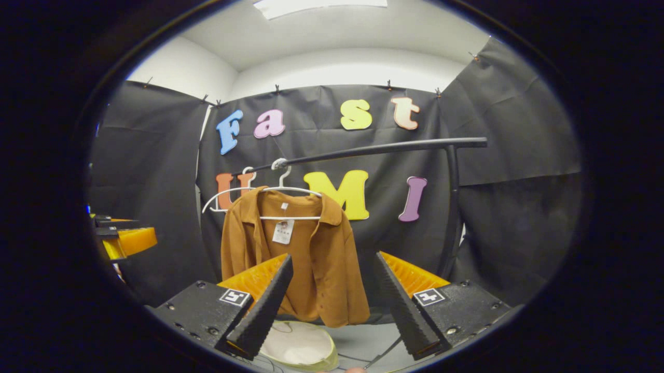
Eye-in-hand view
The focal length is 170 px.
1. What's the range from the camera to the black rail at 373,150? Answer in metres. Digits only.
0.295
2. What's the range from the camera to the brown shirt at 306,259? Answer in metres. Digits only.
0.466
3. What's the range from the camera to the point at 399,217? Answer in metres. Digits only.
0.882
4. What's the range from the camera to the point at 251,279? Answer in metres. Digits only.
0.093
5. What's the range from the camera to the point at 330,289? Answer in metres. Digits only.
0.439
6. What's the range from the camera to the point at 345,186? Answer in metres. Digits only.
0.873
